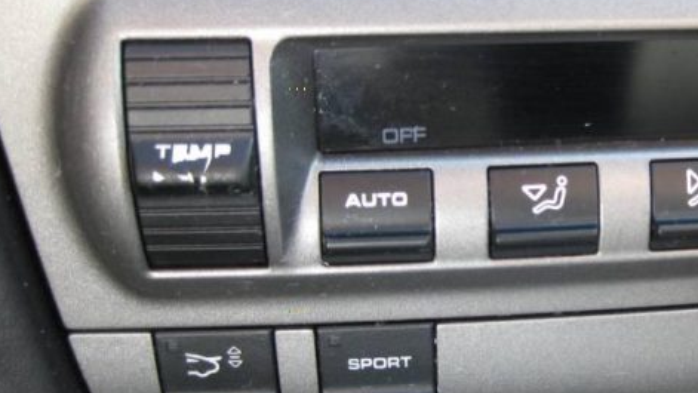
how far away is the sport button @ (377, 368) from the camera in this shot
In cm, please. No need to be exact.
39 centimetres, roughly.
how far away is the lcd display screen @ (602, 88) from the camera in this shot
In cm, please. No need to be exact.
38 centimetres, roughly.
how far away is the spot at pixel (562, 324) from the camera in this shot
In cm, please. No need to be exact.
40 centimetres, roughly.
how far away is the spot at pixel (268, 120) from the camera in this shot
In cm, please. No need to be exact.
36 centimetres, roughly.
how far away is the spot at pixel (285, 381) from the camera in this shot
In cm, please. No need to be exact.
39 centimetres, roughly.
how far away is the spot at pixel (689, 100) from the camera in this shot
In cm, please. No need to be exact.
38 centimetres, roughly.
